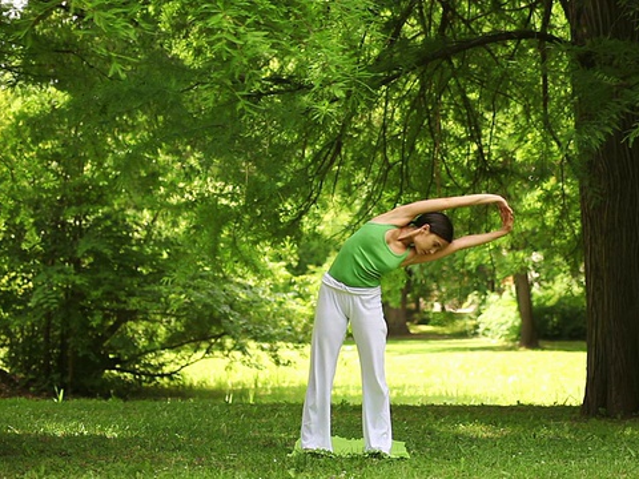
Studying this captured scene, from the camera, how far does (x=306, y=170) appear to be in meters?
10.8

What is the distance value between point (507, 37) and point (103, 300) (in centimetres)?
798

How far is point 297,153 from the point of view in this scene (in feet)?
37.1

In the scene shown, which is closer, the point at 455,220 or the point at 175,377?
the point at 455,220

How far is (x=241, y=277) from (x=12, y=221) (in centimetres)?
369

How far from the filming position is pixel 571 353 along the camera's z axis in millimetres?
29604

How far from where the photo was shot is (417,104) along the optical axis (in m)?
11.6

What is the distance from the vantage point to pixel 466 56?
11.5m

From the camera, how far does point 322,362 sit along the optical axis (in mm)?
7085

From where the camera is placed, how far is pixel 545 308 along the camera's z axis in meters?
37.1

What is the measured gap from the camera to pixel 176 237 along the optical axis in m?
16.4

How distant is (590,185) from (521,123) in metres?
3.00

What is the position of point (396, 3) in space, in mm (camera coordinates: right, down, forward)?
(740, -2285, 10036)

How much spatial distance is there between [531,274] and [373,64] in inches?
1026

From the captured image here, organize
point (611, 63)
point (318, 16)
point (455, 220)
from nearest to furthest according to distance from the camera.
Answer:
point (318, 16) < point (611, 63) < point (455, 220)

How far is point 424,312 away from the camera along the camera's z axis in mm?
53070

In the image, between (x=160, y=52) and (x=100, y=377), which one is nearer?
(x=160, y=52)

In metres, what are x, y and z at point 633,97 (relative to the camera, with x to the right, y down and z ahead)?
(2.35, -1.06, 7.71)

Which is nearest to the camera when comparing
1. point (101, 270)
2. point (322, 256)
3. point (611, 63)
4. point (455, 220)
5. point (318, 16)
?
point (318, 16)

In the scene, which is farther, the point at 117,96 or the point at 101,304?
the point at 101,304

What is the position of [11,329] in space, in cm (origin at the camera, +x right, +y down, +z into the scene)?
(-480, 140, 1637)

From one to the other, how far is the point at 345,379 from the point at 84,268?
8.45 m

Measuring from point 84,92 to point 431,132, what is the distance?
3.76 metres
